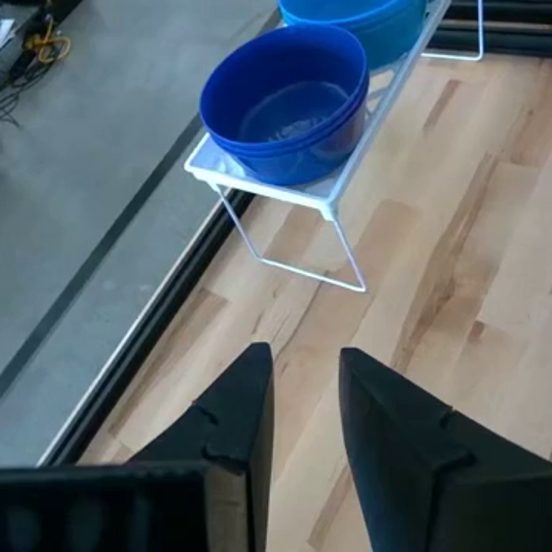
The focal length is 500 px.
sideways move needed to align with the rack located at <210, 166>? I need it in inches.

Left: 2.1in

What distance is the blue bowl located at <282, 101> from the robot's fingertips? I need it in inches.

12.9in

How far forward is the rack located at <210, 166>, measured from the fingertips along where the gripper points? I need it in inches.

11.9in

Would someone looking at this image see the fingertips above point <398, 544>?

Yes

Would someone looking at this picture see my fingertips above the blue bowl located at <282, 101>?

No

